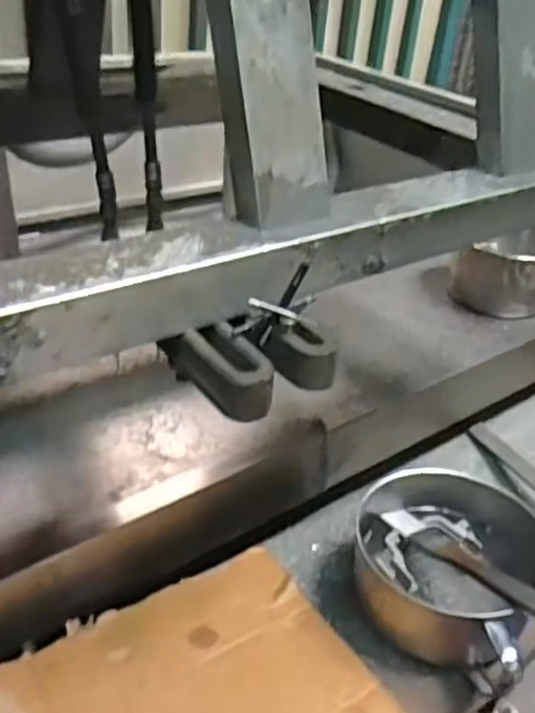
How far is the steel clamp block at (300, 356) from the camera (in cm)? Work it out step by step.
Edge pixels: (261, 348), (338, 348)
Physical span ≈ 4.4 cm
Span in pixels = 338 − 261 = 77 px
Focal length ≈ 710 px
Distance from the camera = focal length × physical span / span in pixels = 710 × 4.4 / 77 = 40.6 cm
